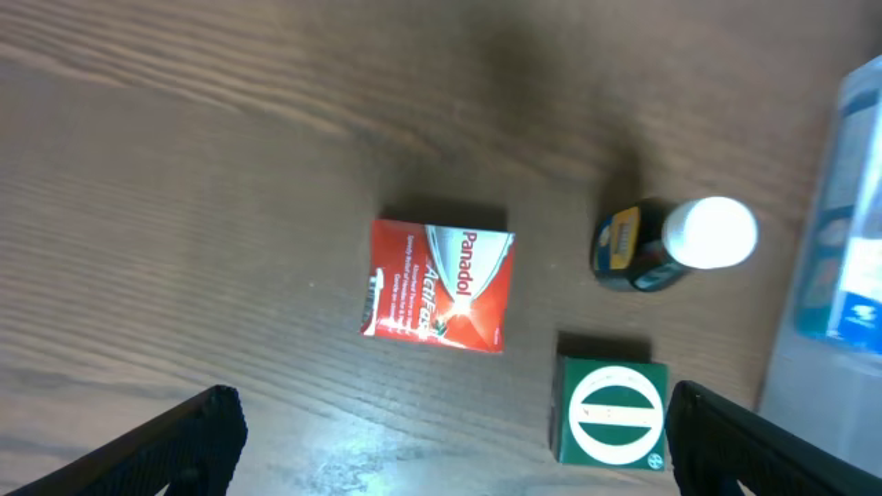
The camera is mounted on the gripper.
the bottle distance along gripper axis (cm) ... 12.3
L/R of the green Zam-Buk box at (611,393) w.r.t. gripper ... right
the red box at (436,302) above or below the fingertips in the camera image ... above
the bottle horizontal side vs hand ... right
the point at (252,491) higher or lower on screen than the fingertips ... lower
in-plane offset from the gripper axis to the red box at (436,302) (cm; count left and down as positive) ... 0.4, 6.9
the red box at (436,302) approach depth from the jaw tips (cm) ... 14.8
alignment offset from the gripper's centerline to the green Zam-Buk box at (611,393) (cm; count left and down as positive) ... -10.0, 12.2
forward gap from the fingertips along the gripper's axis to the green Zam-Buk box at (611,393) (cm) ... 13.0
